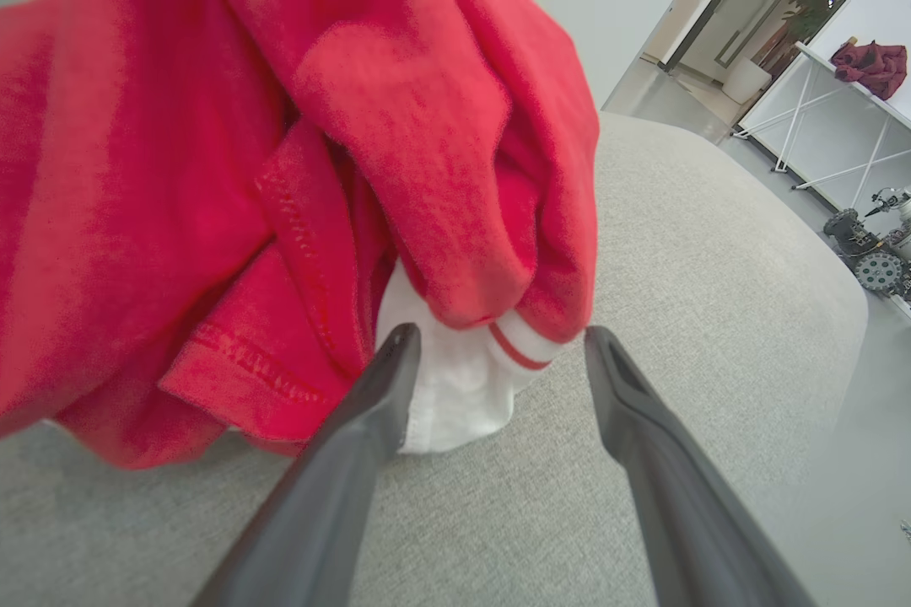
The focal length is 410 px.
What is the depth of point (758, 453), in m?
0.262
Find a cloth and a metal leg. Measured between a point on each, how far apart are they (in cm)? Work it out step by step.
Cloth: at (870, 64), depth ≈ 245.4 cm
Metal leg: at (889, 115), depth ≈ 252.1 cm
Offset across the image ≈ 33.7 cm
Depth offset = 252.1 - 245.4 = 6.7 cm
Distance = √(offset across the image² + depth offset²) = √(33.7² + 6.7²) = 34.4 cm
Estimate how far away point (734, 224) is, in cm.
50.8
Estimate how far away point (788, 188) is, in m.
2.831
